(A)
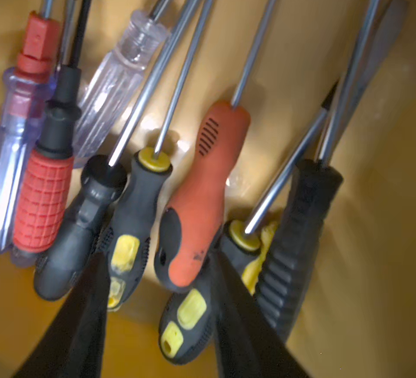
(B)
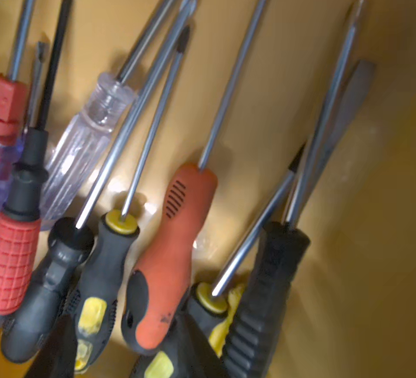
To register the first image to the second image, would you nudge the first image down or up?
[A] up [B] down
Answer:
B
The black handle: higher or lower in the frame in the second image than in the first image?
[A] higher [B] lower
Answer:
B
